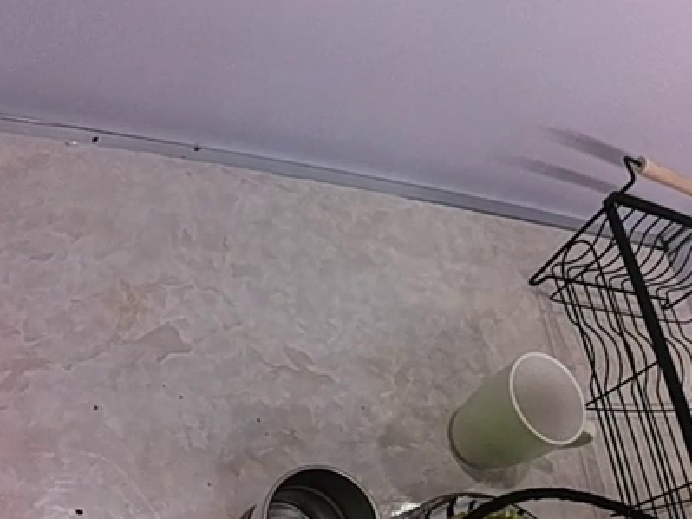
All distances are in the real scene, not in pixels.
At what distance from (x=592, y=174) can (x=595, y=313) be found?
7.32 inches

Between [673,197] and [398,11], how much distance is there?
0.589 meters

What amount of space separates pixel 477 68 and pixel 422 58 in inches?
2.42

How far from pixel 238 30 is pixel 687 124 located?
0.572 meters

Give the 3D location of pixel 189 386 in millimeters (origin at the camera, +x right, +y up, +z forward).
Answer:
(-119, -95, 448)

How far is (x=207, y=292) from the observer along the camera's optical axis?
50.1 cm

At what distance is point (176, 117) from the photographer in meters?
0.570

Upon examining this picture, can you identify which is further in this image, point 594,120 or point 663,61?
point 594,120

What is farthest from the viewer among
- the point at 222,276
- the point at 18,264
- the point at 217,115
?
the point at 217,115

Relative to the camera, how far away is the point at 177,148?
579mm

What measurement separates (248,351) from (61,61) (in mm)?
302

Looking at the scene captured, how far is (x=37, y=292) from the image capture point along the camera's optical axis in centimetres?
43.1

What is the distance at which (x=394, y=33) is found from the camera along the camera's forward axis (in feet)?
1.729

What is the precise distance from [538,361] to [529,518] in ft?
0.434

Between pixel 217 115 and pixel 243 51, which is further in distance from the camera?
pixel 217 115

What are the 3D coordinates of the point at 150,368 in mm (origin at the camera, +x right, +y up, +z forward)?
(-148, -81, 442)

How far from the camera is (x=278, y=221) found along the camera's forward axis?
1.895ft

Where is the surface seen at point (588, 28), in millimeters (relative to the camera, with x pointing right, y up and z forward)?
(237, 232, 547)

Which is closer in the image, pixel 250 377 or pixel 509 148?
pixel 250 377

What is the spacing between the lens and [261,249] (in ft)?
1.809

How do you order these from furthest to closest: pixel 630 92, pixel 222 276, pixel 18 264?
pixel 630 92 → pixel 222 276 → pixel 18 264

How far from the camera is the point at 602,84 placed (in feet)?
2.035

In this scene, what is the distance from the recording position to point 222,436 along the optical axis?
0.437 meters
